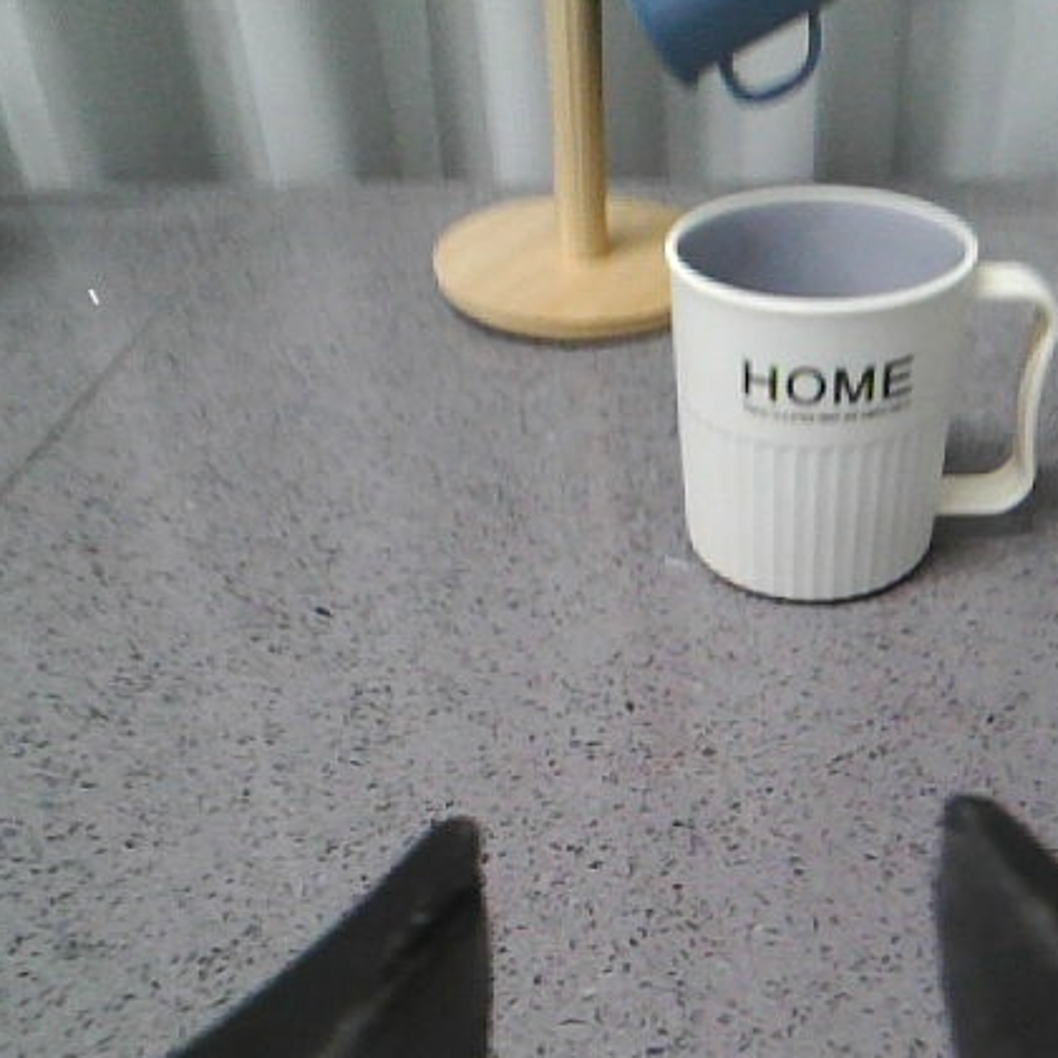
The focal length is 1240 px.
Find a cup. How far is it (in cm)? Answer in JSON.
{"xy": [804, 394], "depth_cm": 31.6}
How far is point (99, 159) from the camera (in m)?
0.655
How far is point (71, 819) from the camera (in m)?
0.299
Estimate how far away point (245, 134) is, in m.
0.646
